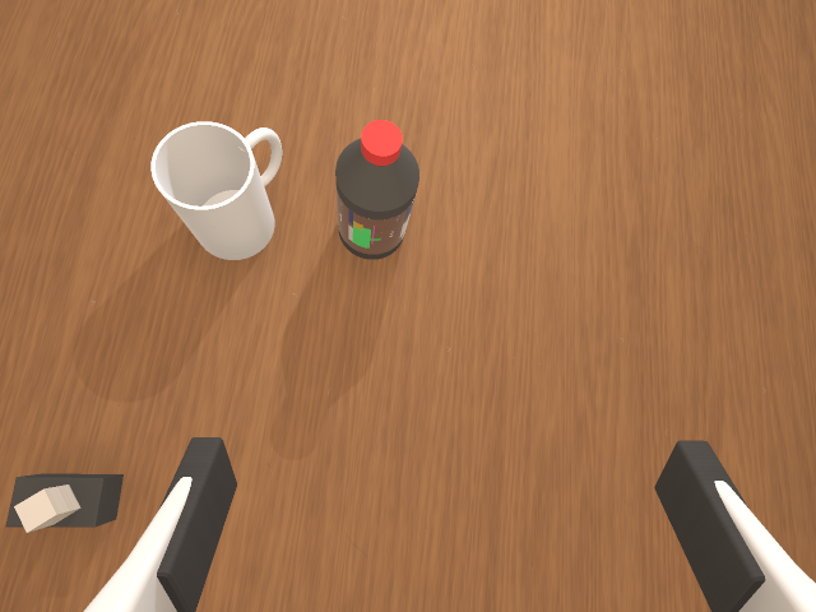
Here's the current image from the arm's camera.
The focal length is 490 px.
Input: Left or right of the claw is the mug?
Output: left
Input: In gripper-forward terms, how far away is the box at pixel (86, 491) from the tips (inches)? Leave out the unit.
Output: 6.0
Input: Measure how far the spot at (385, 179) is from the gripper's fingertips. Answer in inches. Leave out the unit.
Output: 11.5
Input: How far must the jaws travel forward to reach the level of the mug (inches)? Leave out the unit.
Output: 14.9
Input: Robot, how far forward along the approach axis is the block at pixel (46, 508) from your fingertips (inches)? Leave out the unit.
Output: 5.0
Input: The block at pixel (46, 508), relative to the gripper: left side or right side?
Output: left
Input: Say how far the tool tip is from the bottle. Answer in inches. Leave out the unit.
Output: 11.5
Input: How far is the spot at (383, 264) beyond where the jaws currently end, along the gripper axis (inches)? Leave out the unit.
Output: 14.1
